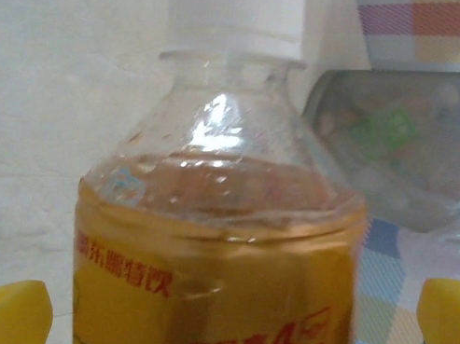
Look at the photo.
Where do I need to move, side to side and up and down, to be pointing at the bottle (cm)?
left by 0.1 / up by 2.7
